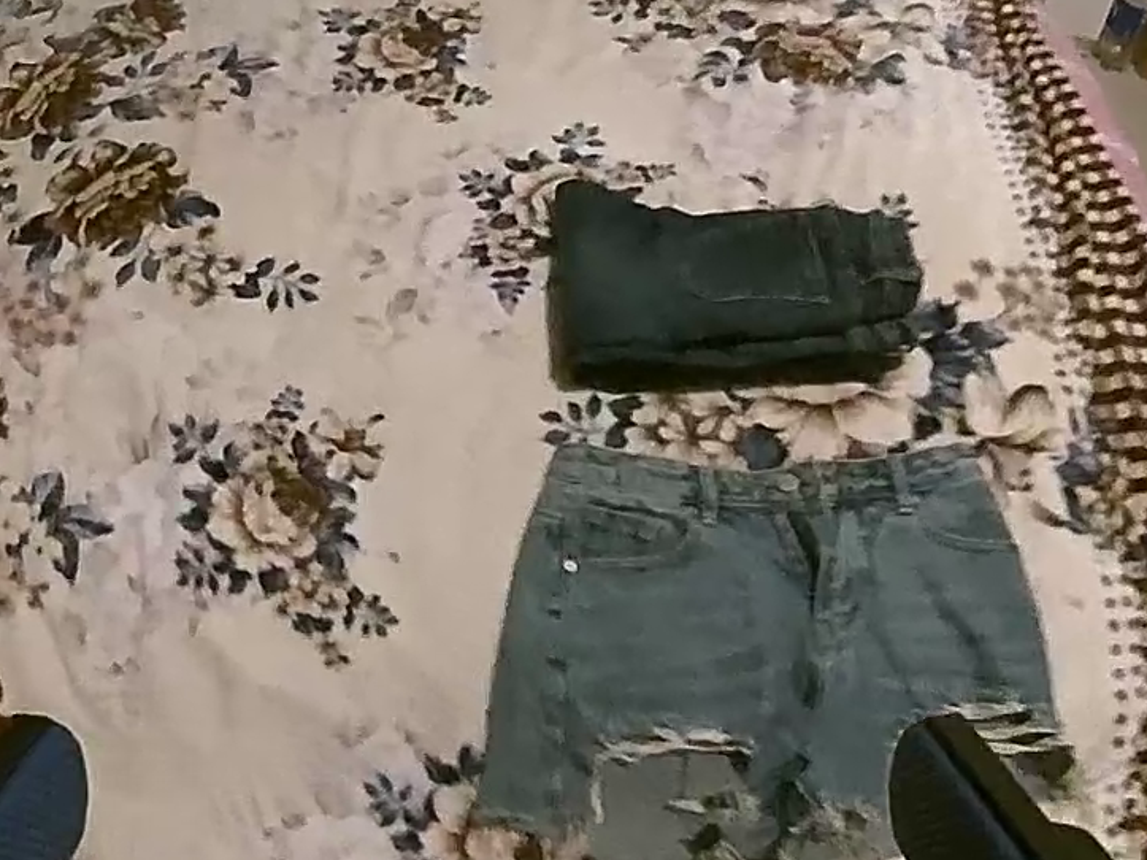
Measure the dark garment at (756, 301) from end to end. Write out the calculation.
Actual size ≈ 29.8 cm
Opposite edges: (550, 280), (908, 318)
Size in pixels = √((908 − 550)² + (318 − 280)²) = 360 px
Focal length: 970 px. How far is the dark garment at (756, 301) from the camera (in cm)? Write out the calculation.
Distance = focal length × actual size / size in pixels = 970 × 29.8 / 360 = 80.3 cm
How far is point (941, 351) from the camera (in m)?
0.757
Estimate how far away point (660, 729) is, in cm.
63.2
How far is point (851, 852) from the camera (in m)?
0.577
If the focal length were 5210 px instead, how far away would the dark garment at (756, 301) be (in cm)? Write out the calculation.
Distance = focal length × actual size / size in pixels = 5210 × 29.8 / 360 = 431.3 cm
